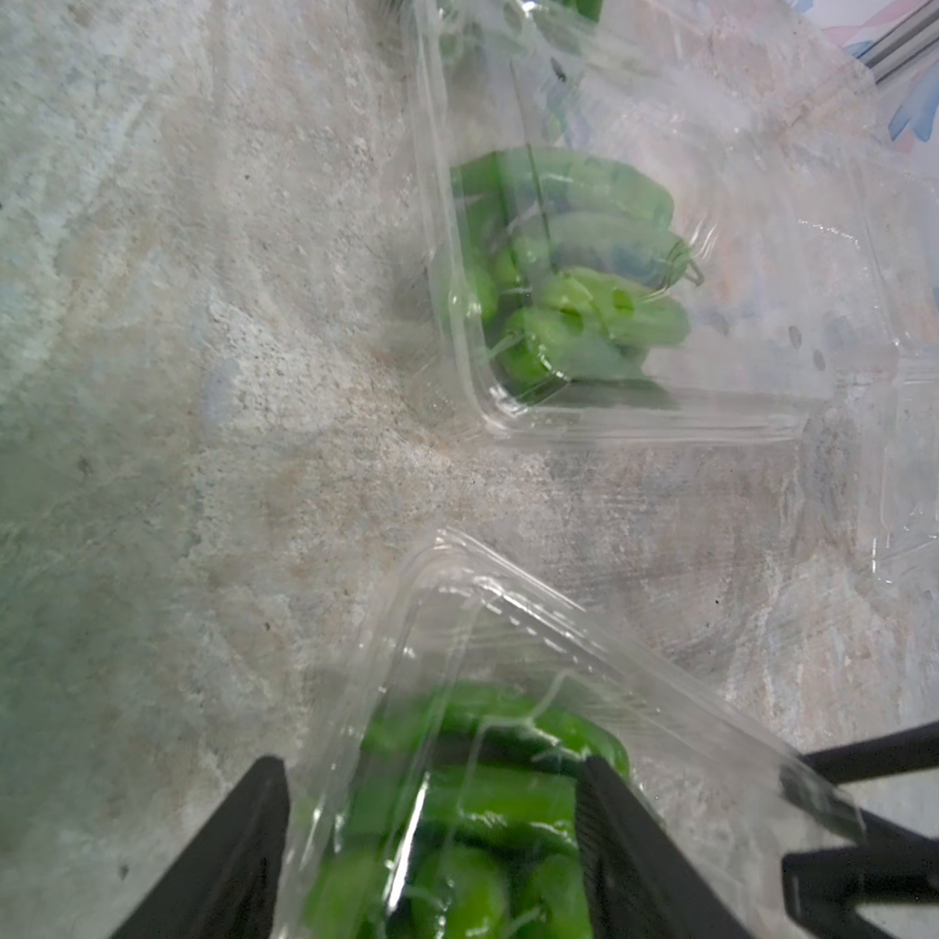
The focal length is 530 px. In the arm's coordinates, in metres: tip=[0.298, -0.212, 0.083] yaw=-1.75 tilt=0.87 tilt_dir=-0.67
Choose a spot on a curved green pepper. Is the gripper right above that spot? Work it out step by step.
Curved green pepper: at (458, 885)
Going straight down, the gripper lands at: (318, 722)
Offset right in the picture ≈ 0.025 m
Offset up in the picture ≈ -0.032 m
Picture right, in the arm's axes = (cos(yaw), sin(yaw)) = (cos(-1.75), sin(-1.75)) = (-0.178, -0.984)
Picture up, in the arm's axes = (-sin(yaw), cos(yaw)) = (0.984, -0.178)
Move = offset right · picture right + offset up · picture up = 0.025 · (-0.178, -0.984) + (-0.032) · (0.984, -0.178) = (-0.036, -0.019) m
New position = tip + move = (0.298, -0.212) + (-0.036, -0.019) = (0.262, -0.231) m
Length of the move = √((-0.036)² + (-0.019)²) = 0.041 m
Lined up (within 0.02 m)? 0.041 ≥ 0.02, so no
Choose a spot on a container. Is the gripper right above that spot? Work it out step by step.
Container: at (469, 620)
Going straight down, the gripper lands at: (318, 722)
Offset right in the picture ≈ 0.052 m
Offset up in the picture ≈ 0.027 m
Picture right, in the arm's axes = (cos(yaw), sin(yaw)) = (cos(-1.75), sin(-1.75)) = (-0.178, -0.984)
Picture up, in the arm's axes = (-sin(yaw), cos(yaw)) = (0.984, -0.178)
Move = offset right · picture right + offset up · picture up = 0.052 · (-0.178, -0.984) + 0.027 · (0.984, -0.178) = (0.017, -0.056) m
New position = tip + move = (0.298, -0.212) + (0.017, -0.056) = (0.315, -0.268) m
Length of the move = √(0.017² + (-0.056)²) = 0.059 m
Lined up (within 0.02 m)? 0.059 ≥ 0.02, so no
